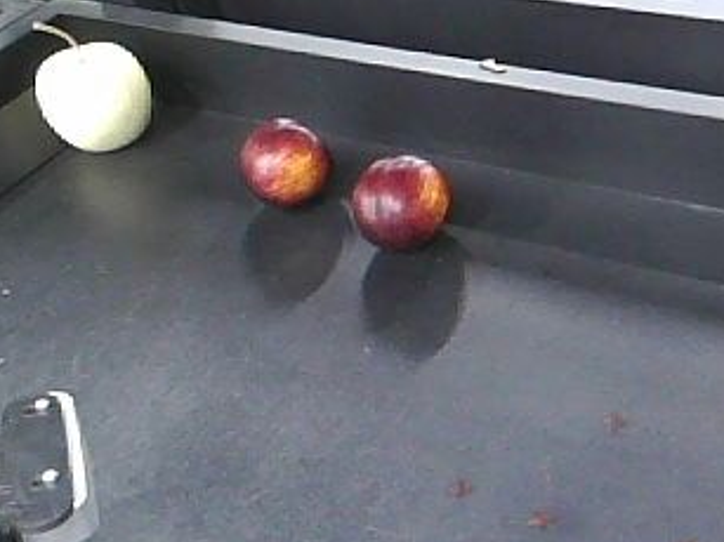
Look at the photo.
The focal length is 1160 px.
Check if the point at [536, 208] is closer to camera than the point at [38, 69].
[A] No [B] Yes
[B]
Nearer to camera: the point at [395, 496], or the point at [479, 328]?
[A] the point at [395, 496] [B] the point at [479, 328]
[A]
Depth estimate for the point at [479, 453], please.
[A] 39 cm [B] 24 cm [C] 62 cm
[C]
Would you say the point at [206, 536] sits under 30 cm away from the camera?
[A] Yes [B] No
[B]
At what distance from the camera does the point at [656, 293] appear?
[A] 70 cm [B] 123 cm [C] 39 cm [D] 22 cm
[A]
